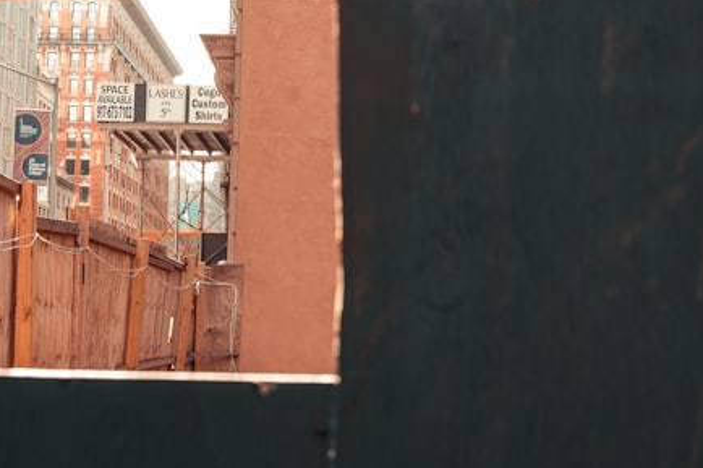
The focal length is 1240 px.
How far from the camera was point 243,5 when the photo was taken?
1093 centimetres

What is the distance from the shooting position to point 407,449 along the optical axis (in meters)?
2.34

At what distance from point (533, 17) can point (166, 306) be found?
39.6ft

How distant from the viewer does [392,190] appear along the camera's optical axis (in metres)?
2.36

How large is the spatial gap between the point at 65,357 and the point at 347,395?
7035 millimetres

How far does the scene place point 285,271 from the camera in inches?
409

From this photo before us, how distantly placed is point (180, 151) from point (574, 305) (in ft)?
107

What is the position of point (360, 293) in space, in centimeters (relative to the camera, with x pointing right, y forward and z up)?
(2, 235, -11)

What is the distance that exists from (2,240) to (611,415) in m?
5.80

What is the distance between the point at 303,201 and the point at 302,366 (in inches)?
55.4

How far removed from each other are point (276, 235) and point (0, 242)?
3.43m

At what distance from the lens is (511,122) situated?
7.79ft

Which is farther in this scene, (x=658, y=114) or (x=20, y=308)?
(x=20, y=308)

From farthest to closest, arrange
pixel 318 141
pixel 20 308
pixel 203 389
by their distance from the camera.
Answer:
1. pixel 318 141
2. pixel 20 308
3. pixel 203 389

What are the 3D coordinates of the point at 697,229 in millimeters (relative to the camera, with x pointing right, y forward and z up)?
(639, 2346, 9)

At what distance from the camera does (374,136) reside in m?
2.37

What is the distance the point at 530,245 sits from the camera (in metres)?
2.36

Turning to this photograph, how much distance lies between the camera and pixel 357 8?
238 cm

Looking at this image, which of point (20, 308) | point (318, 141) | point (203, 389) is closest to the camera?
point (203, 389)

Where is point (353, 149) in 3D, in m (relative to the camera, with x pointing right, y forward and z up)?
(0.00, 2.37, 0.16)

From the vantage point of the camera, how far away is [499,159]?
7.77 feet

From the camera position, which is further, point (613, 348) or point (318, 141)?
point (318, 141)
